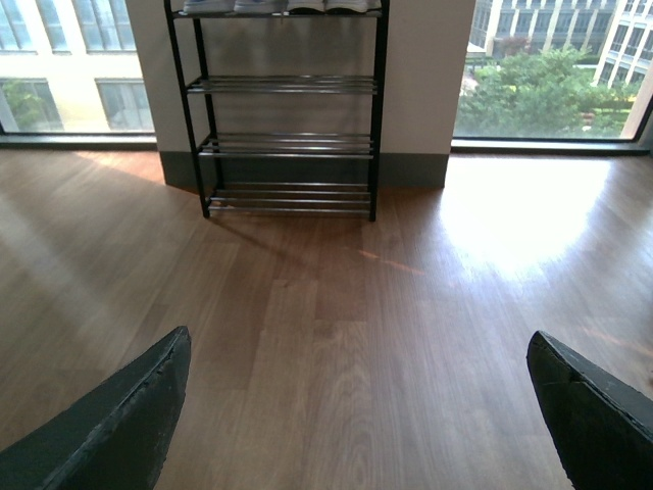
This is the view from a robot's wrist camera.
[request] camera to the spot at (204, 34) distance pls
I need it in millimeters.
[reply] 1077 mm
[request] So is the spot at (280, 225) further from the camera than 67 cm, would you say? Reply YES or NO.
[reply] YES
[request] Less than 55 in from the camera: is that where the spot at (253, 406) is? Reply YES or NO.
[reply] YES
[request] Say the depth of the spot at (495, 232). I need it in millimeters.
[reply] 1126 mm
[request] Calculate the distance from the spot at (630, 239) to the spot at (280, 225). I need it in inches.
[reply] 37.8 in
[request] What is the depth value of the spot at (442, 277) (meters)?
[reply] 0.960 m
